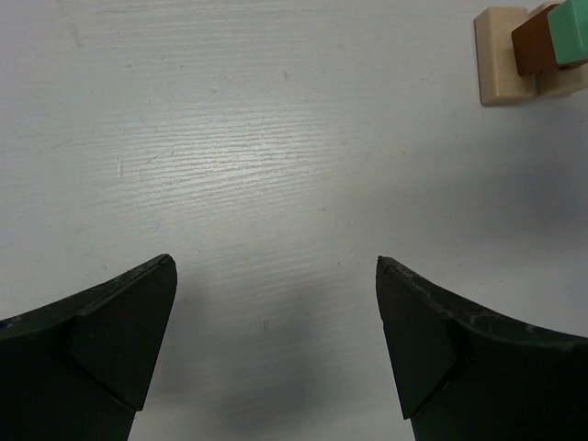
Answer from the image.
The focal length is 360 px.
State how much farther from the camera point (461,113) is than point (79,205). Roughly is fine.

45 mm

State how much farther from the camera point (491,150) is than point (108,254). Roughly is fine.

46 mm

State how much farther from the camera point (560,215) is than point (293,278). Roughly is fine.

37 mm

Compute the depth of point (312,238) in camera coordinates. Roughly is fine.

221 mm

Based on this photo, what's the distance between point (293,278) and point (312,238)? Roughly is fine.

27 mm

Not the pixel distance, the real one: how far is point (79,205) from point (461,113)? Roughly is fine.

245 mm

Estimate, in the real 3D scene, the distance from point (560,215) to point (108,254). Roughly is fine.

301 mm

